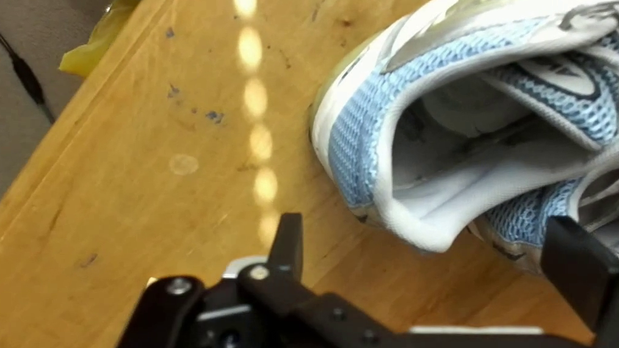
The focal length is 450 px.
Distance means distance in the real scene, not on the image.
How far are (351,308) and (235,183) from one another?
0.201m

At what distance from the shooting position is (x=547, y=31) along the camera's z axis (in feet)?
0.518

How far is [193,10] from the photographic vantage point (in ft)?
0.809

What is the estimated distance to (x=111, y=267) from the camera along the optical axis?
0.997ft

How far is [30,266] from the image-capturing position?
0.301 meters

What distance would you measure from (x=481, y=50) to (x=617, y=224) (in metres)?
0.134

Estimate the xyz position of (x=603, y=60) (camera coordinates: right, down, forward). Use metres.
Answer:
(0.108, -0.042, 0.160)

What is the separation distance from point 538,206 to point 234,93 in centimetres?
17.4

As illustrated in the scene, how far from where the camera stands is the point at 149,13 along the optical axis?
251 mm

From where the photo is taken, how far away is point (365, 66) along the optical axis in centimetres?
23.0

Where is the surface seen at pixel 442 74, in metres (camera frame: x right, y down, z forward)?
(0.053, -0.040, 0.178)

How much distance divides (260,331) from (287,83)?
0.574ft

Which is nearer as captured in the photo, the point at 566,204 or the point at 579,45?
the point at 579,45

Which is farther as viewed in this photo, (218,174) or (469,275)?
(469,275)

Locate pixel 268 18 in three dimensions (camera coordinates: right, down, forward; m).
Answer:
(-0.022, -0.086, 0.250)

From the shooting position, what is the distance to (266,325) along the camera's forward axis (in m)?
0.110

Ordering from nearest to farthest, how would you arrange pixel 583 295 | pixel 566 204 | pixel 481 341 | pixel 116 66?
pixel 481 341 < pixel 583 295 < pixel 566 204 < pixel 116 66

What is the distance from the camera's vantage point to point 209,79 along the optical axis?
0.856 ft

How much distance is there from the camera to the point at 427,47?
0.628 feet

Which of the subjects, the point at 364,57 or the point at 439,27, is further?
the point at 364,57

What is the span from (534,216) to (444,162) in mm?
54

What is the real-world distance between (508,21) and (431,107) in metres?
0.061

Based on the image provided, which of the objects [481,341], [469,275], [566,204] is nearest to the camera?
[481,341]
